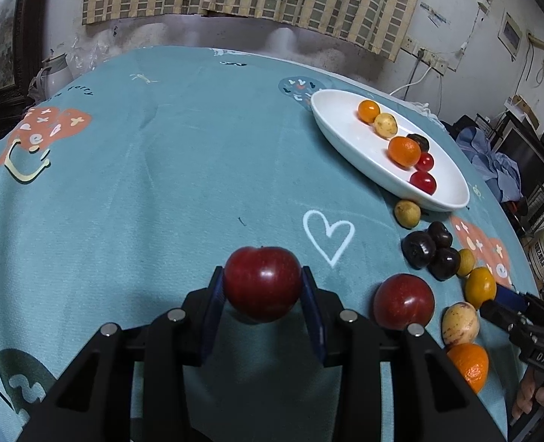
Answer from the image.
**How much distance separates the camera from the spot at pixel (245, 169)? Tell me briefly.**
Depth: 0.188 m.

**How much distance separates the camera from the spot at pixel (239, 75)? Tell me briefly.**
Depth: 0.331 m.

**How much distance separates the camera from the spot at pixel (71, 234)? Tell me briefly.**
Depth: 0.108 m.

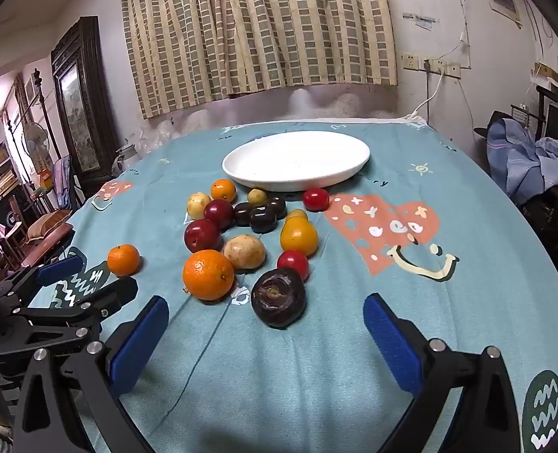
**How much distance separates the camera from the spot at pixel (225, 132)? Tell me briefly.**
Depth: 0.721 m.

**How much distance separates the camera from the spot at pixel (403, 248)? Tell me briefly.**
Depth: 0.211 m.

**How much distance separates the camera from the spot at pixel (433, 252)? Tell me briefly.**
Depth: 0.197 m.

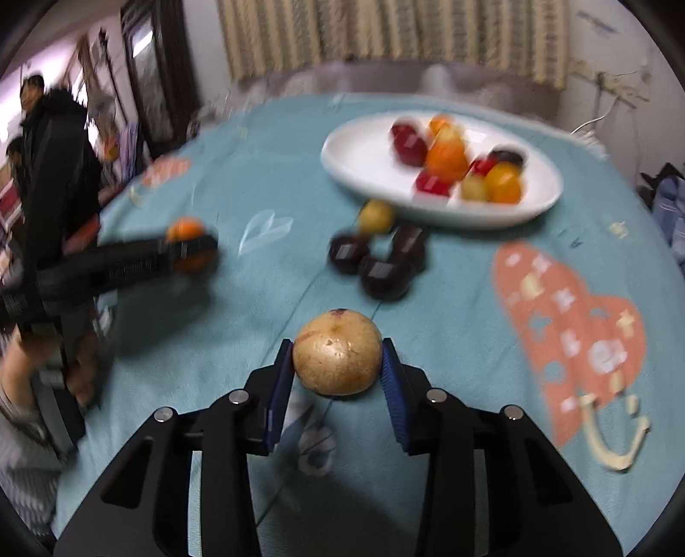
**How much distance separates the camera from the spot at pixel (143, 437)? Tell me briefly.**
Depth: 0.048 m.

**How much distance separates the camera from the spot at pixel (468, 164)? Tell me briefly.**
Depth: 0.215 m.

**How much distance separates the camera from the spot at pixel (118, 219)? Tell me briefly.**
Depth: 0.267 m.

